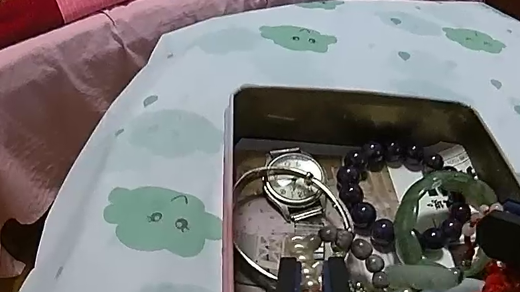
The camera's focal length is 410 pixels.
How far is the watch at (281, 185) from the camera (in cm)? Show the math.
Actual size ≈ 2.7 cm
Endpoints: (263, 185), (312, 185)
Size in pixels = 312 - 263 = 49 px
Depth = focal length * actual size / size in pixels = 410 * 2.7 / 49 = 22.6 cm
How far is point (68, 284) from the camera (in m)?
0.167
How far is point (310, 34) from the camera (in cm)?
35.5
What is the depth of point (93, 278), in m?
0.168
